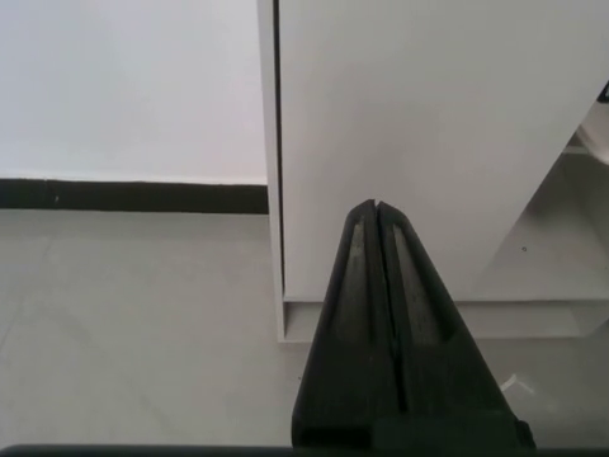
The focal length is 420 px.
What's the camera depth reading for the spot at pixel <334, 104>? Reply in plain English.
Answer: The spot at pixel <334, 104> lies at roughly 335 millimeters from the camera.
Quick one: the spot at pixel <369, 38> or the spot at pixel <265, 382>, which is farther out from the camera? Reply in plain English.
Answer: As for the spot at pixel <265, 382> and the spot at pixel <369, 38>, the farther away is the spot at pixel <265, 382>.
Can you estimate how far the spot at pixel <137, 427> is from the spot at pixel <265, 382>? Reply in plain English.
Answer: A string stretched from the spot at pixel <265, 382> to the spot at pixel <137, 427> would measure 196 millimeters.
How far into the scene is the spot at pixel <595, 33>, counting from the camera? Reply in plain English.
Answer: The spot at pixel <595, 33> sits 290 millimeters from the camera.
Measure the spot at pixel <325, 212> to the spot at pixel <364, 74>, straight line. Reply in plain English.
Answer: From the spot at pixel <325, 212> to the spot at pixel <364, 74> it is 161 millimeters.
